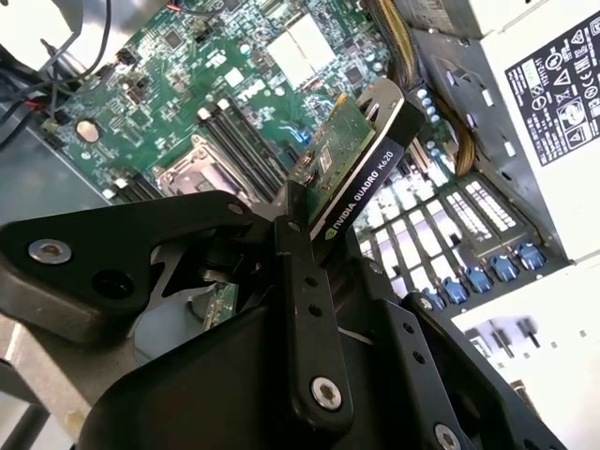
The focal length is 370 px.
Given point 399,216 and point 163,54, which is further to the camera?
point 399,216

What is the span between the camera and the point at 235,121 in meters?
0.35

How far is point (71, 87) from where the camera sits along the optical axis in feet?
1.12

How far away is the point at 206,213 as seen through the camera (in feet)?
0.34

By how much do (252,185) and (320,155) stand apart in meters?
0.23

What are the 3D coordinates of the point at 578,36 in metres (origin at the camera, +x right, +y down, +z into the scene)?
(0.137, -0.092, 0.179)

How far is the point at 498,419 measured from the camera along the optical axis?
0.261 feet

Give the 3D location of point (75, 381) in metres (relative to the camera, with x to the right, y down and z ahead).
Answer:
(-0.037, 0.026, 0.060)

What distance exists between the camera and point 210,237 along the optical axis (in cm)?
10.5

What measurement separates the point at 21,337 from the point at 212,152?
0.32 meters

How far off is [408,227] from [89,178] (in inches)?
13.01

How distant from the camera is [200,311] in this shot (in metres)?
0.42

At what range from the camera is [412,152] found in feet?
1.14

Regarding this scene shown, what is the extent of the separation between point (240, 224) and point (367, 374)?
0.06 m

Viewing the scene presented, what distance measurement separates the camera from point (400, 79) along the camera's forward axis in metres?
0.26

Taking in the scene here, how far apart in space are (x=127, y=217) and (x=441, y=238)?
302 mm

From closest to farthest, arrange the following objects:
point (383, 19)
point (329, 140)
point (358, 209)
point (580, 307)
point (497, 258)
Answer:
point (358, 209), point (329, 140), point (383, 19), point (497, 258), point (580, 307)

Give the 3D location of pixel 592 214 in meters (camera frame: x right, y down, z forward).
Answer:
(0.184, -0.006, 0.230)

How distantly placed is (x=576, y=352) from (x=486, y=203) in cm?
38.4

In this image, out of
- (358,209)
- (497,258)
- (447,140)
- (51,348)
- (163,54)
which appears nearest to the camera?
(51,348)

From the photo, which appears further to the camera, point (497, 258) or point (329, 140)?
point (497, 258)

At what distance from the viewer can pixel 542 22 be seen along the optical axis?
177mm
